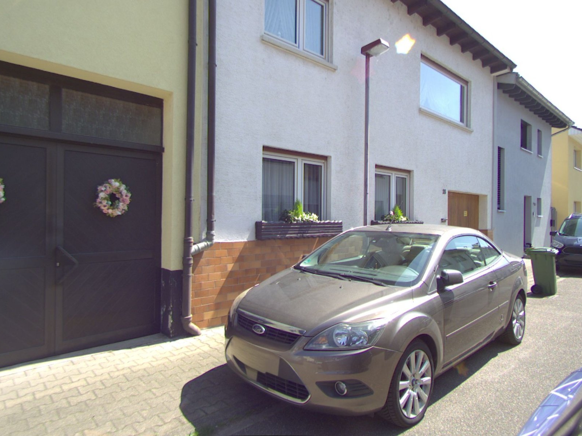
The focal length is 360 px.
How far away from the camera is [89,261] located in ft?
13.2

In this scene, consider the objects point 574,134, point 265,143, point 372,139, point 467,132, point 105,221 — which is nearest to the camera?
point 105,221

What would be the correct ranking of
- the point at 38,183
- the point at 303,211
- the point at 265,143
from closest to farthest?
the point at 38,183
the point at 265,143
the point at 303,211

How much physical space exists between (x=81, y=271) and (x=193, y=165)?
1747 mm

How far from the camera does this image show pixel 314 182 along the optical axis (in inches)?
268

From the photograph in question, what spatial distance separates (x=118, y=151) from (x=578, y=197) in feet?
77.2

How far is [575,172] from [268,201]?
20429 millimetres

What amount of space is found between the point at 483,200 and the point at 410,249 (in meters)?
7.95

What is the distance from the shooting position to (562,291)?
797 centimetres

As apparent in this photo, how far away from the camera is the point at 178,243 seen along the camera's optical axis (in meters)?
4.52

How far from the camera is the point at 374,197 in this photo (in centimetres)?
812

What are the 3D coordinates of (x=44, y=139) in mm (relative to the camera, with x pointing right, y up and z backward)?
(-2611, 800, -3685)

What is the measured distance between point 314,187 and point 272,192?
1.07 m

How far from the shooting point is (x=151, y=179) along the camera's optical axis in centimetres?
451

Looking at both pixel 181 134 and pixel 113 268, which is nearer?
pixel 113 268

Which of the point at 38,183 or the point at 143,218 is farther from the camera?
the point at 143,218

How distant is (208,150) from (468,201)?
9.14 meters

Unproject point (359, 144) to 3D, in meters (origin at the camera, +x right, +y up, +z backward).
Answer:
(1.31, 1.37, -7.04)

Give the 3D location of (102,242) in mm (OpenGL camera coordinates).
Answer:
(-2205, -282, -4120)

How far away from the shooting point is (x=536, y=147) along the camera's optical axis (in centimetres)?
1519

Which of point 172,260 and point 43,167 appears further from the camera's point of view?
point 172,260

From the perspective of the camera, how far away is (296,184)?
6146mm

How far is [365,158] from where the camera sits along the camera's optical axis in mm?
6951
